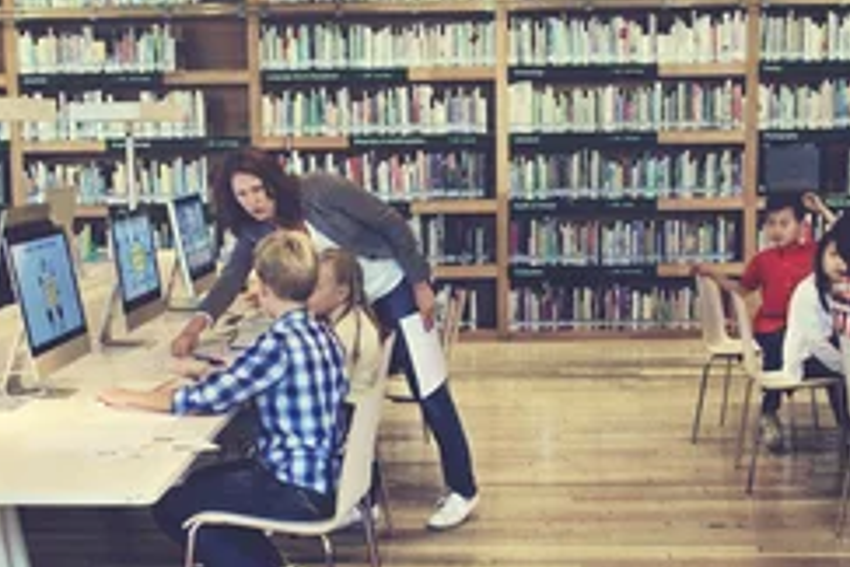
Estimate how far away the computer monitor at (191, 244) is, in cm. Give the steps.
Edge pixels: (175, 197), (200, 296)
True size ≈ 39.6 cm
Size in the image = √((200 - 175)² + (296 - 197)²) = 102 px
Focal length ≈ 1660 px
Depth = focal length × true size / size in the image = 1660 × 39.6 / 102 = 644.5 cm
